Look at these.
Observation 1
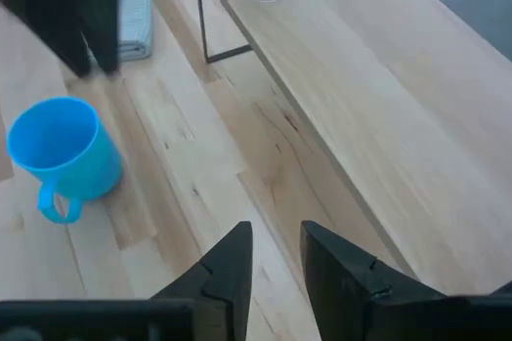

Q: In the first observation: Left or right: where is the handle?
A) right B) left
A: B)
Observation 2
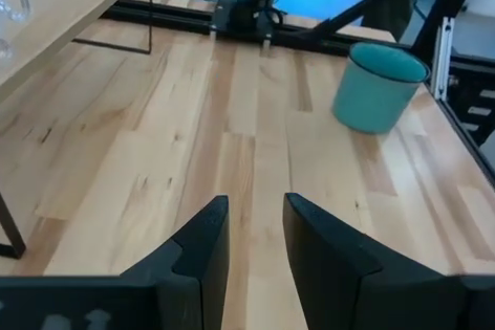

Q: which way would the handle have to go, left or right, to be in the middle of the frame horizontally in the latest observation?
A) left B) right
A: B)
